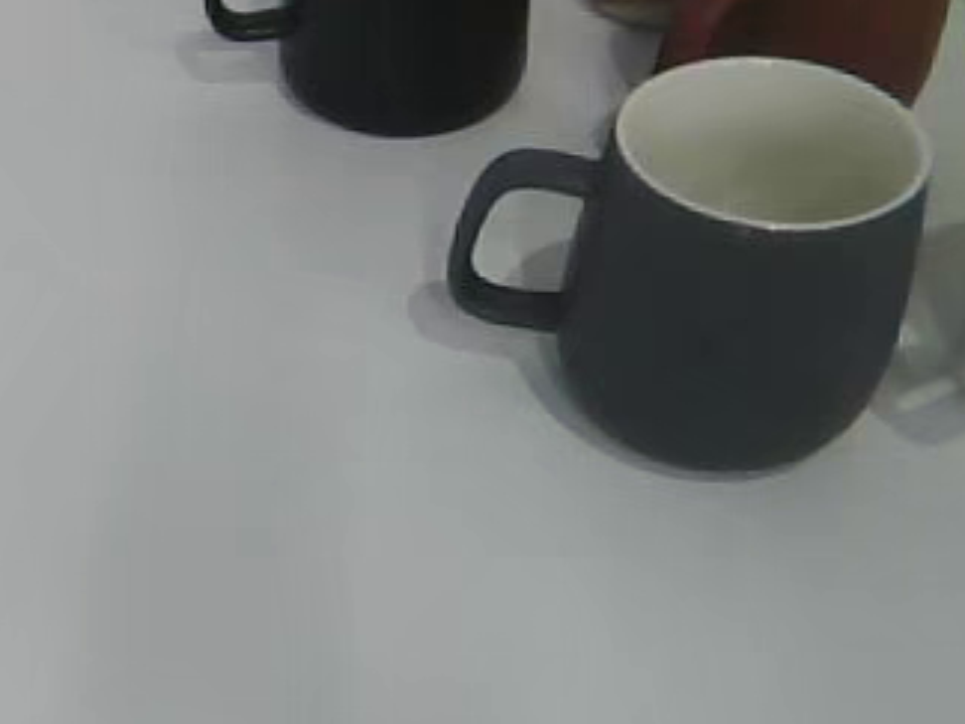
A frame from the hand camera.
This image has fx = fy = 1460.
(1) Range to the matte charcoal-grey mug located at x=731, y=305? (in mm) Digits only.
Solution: 361
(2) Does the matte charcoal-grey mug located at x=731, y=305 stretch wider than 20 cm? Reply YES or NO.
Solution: NO
